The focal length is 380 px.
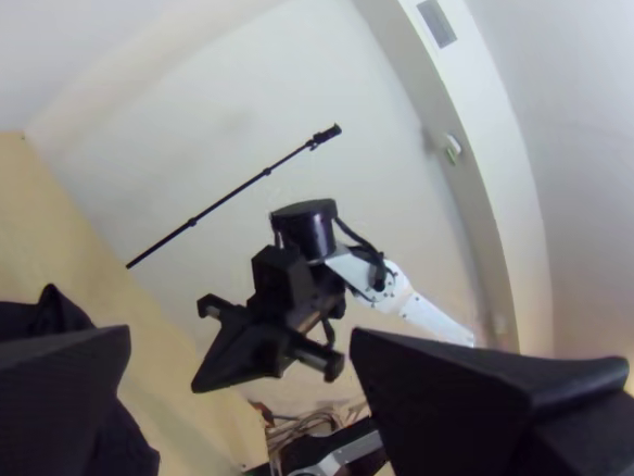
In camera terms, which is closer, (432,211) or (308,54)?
(308,54)

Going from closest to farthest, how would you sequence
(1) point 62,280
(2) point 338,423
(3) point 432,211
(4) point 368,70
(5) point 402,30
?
1. (1) point 62,280
2. (2) point 338,423
3. (5) point 402,30
4. (4) point 368,70
5. (3) point 432,211

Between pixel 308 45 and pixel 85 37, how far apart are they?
133.1 cm

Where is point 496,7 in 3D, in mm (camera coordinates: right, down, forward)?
(966, -1120, 1460)

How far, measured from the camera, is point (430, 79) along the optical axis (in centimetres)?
171.7

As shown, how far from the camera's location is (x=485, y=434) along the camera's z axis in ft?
0.175

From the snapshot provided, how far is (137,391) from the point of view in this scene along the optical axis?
1.341 ft

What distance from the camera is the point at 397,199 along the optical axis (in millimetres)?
2078

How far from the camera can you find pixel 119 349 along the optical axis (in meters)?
0.091

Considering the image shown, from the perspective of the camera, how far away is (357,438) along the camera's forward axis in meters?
0.492

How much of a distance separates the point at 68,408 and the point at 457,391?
7.9 centimetres

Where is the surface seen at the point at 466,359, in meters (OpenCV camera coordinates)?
(0.030, 0.023, 0.066)

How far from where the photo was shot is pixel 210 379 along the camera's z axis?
0.281 metres

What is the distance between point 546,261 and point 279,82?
7.246 feet

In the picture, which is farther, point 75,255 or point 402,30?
point 402,30

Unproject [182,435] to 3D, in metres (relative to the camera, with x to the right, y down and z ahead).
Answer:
(-0.174, 0.276, 0.444)

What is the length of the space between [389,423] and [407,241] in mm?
2172

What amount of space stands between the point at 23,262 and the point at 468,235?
8.178 ft

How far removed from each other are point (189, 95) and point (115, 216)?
0.700 m

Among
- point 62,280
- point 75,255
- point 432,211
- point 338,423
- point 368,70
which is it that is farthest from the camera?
point 432,211

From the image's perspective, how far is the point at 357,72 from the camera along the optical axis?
1.785 metres

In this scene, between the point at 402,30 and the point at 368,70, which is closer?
the point at 402,30

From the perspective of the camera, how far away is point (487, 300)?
2708mm
